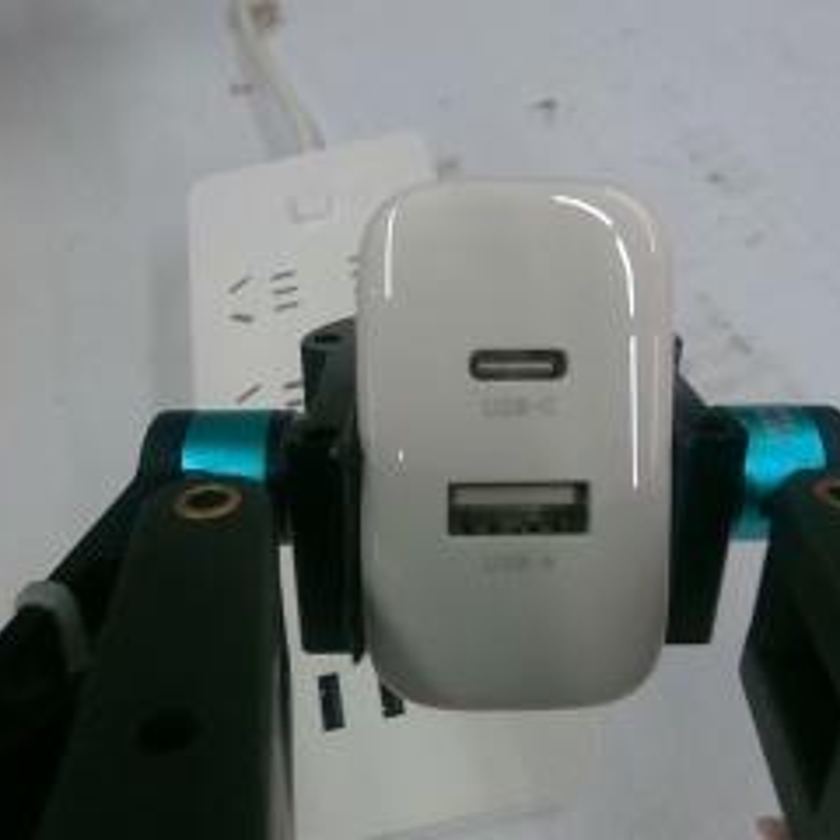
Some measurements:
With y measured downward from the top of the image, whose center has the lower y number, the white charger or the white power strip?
The white charger

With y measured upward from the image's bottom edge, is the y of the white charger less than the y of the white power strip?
No

